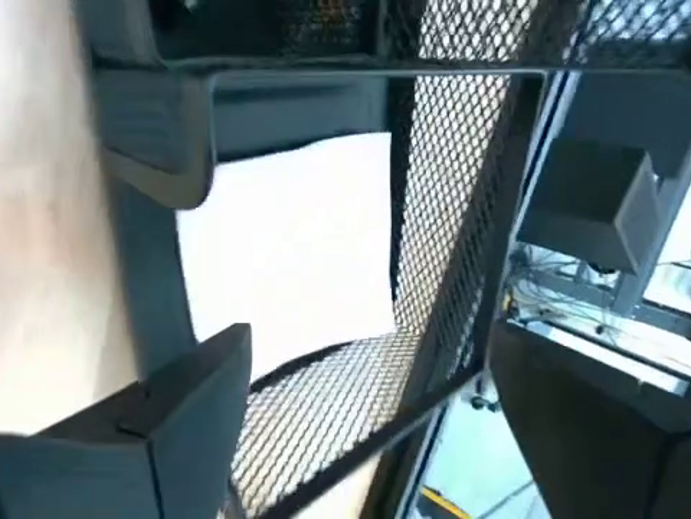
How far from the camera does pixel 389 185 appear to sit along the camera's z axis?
0.186m

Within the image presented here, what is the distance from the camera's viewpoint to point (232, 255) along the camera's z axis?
5.63 inches

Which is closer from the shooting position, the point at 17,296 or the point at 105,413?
the point at 105,413

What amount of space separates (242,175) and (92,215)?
0.142ft

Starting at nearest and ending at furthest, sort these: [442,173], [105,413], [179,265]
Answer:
[105,413], [179,265], [442,173]

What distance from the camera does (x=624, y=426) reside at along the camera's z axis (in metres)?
0.066

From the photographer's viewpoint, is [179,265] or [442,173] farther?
[442,173]

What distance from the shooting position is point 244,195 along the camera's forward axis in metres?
0.140

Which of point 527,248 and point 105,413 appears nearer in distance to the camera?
point 105,413

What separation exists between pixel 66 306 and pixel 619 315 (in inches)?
99.81

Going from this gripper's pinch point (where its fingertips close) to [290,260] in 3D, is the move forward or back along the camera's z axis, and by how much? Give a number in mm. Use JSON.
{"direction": "forward", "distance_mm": 51}

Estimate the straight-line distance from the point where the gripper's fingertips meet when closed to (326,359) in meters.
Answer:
0.084

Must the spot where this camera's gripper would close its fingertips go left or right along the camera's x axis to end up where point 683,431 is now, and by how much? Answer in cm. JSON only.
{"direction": "right", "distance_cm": 3.7}

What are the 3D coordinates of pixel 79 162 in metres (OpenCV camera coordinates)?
(-0.062, -0.023, 0.105)

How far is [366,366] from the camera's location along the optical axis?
212 mm

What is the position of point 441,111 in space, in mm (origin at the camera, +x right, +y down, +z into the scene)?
(39, -61, 193)

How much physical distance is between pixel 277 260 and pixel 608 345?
8.660ft

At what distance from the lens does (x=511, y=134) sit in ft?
0.713

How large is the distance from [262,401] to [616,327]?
8.307 ft

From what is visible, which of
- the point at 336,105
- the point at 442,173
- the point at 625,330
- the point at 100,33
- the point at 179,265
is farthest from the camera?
the point at 625,330

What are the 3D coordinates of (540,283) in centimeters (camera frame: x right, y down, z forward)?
(99.0, 12.1, 241.1)

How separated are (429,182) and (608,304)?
7.870ft

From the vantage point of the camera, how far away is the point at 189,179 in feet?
0.275

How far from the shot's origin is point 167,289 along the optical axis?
0.421ft

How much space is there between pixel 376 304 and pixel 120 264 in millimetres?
113

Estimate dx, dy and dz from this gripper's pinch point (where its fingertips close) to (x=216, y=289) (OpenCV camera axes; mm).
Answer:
(-45, -10, 32)

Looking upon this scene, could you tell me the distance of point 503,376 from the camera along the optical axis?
0.099 metres
